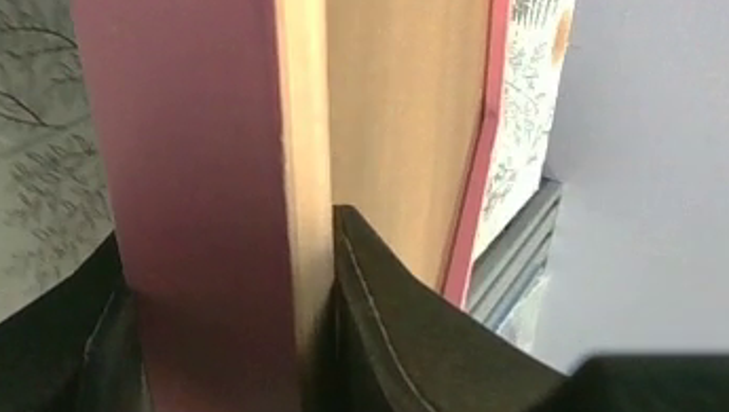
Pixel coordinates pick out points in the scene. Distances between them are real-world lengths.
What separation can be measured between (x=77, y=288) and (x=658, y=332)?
754 mm

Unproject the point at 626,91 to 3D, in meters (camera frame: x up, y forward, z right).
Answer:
(0.091, 0.731, 0.203)

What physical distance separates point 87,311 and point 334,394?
0.132ft

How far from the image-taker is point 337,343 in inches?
4.39

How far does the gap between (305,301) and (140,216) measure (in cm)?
2.1

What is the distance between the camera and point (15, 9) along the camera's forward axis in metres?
0.178

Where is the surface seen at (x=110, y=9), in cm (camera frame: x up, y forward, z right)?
(1.8, 8.1, -2.4)

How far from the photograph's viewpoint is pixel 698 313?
2.541 feet

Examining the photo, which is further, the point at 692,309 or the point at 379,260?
the point at 692,309

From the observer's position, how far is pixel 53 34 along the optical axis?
0.191 meters

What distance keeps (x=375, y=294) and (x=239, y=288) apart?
15 millimetres

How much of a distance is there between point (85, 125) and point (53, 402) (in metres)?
0.152

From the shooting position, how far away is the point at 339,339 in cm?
10.8

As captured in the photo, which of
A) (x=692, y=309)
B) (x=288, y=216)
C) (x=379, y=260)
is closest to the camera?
(x=288, y=216)

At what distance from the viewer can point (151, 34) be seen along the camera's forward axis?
8.2cm

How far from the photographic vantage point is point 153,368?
0.107 metres

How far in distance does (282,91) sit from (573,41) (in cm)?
68.2

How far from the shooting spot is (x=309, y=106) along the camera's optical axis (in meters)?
0.093

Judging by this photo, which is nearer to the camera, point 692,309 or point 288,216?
point 288,216

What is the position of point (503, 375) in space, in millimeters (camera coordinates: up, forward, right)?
(-14, 82, 12)

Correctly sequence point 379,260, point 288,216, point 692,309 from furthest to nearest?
point 692,309, point 379,260, point 288,216

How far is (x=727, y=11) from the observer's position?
0.674m
